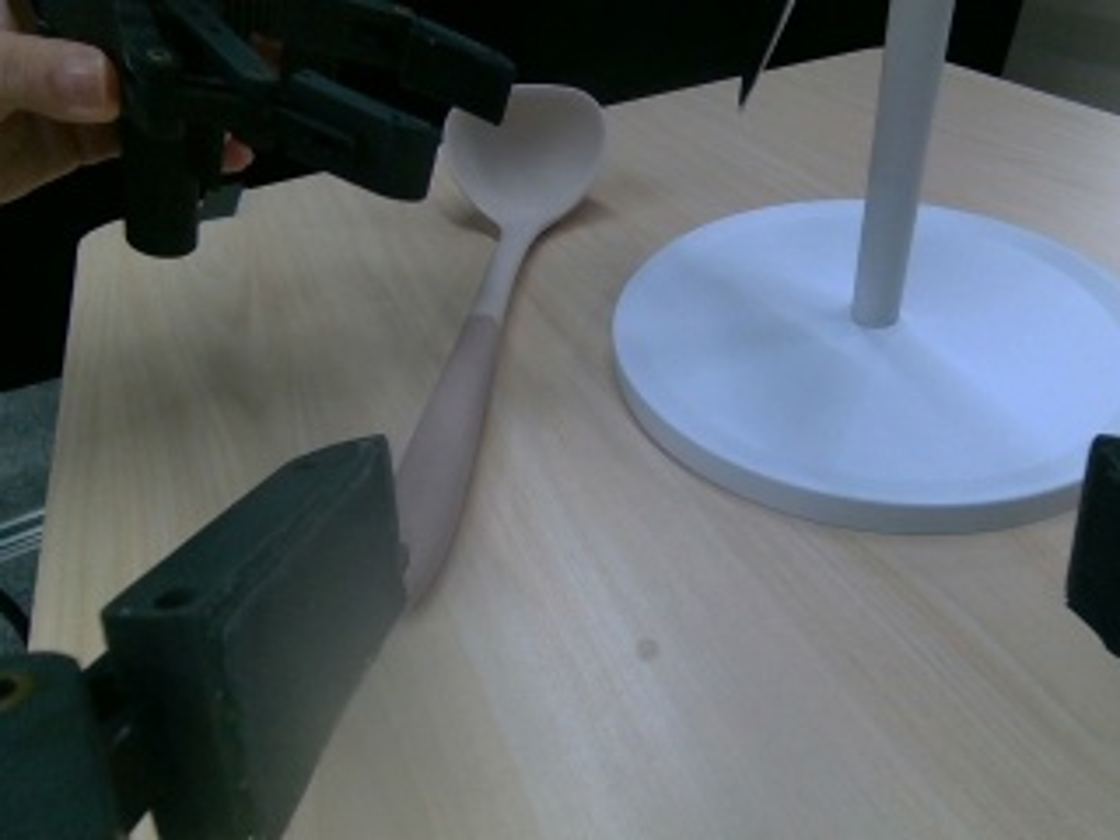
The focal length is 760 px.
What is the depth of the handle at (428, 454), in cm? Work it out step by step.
Actual size: about 2.2 cm
Edge pixels: (406, 449), (470, 465)
Apparent size = sqrt((470 - 406)^2 + (465 - 449)^2) = 66 px
Distance from the camera = focal length * actual size / apparent size = 760 * 2.2 / 66 = 25.3 cm
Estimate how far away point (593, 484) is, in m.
0.25
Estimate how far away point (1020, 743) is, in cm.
17.9
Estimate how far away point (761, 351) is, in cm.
28.7
